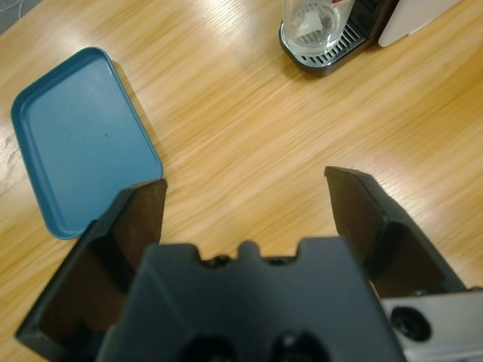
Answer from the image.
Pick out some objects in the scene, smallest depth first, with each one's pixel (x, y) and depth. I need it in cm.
- clear plastic cup: [311, 27]; 21.1 cm
- black coffee machine: [370, 22]; 22.7 cm
- blue plastic tray: [82, 141]; 30.4 cm

